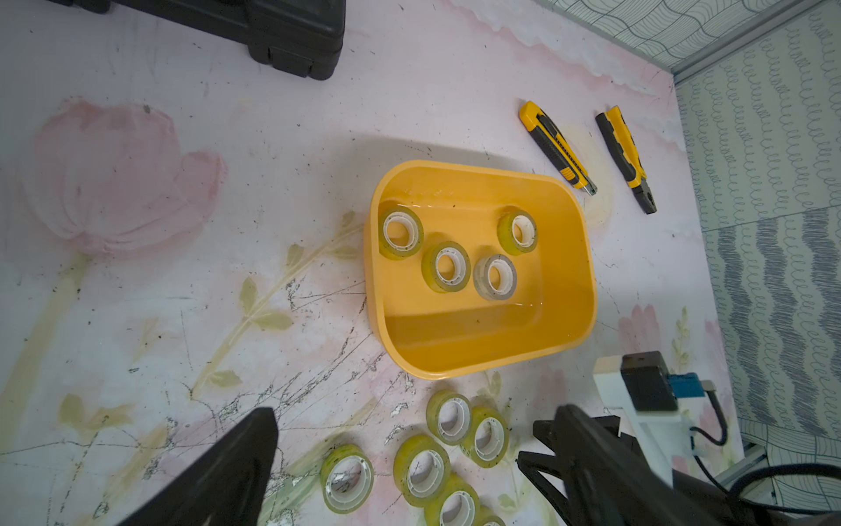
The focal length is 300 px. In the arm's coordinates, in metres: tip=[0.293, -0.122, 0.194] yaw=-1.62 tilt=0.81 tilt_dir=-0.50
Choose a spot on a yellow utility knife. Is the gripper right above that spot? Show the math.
Yellow utility knife: at (544, 132)
Going straight down, the gripper lands at: (329, 367)
Gap right in the image: about 0.255 m
Gap up in the image: about 0.266 m
Image right, in the arm's axes = (cos(yaw), sin(yaw)) = (cos(-1.62), sin(-1.62)) = (-0.049, -0.999)
Image up, in the arm's axes = (-sin(yaw), cos(yaw)) = (0.999, -0.049)
Move = gap right * image right + gap up * image up = 0.255 * (-0.049, -0.999) + 0.266 * (0.999, -0.049) = (0.253, -0.268) m
Target = tip + move = (0.293, -0.122) + (0.253, -0.268) = (0.546, -0.390) m
Distance to move = sqrt(0.253^2 + (-0.268)^2) = 0.369 m
Lined up (within 0.02 m)? 0.369 >= 0.02, so no
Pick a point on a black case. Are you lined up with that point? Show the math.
Black case: at (290, 33)
Going straight down, the gripper lands at: (329, 367)
Gap right in the image: about -0.055 m
Gap up in the image: about 0.239 m
Image right, in the arm's axes = (cos(yaw), sin(yaw)) = (cos(-1.62), sin(-1.62)) = (-0.049, -0.999)
Image up, in the arm's axes = (-sin(yaw), cos(yaw)) = (0.999, -0.049)
Move = gap right * image right + gap up * image up = -0.055 * (-0.049, -0.999) + 0.239 * (0.999, -0.049) = (0.241, 0.043) m
Target = tip + move = (0.293, -0.122) + (0.241, 0.043) = (0.534, -0.079) m
Distance to move = sqrt(0.241^2 + 0.043^2) = 0.245 m
Lined up (within 0.02 m)? 0.245 >= 0.02, so no
